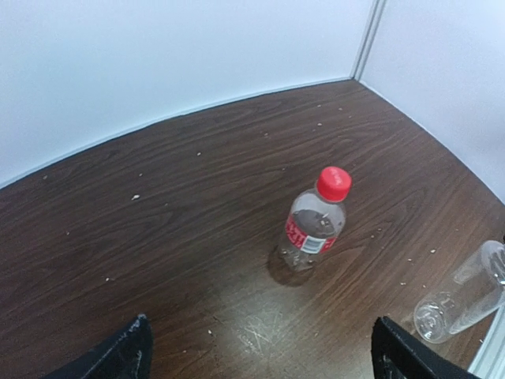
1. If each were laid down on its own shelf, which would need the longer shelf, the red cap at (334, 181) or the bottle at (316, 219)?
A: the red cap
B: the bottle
B: the bottle
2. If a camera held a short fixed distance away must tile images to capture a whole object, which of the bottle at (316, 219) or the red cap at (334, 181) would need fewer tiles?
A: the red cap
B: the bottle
A: the red cap
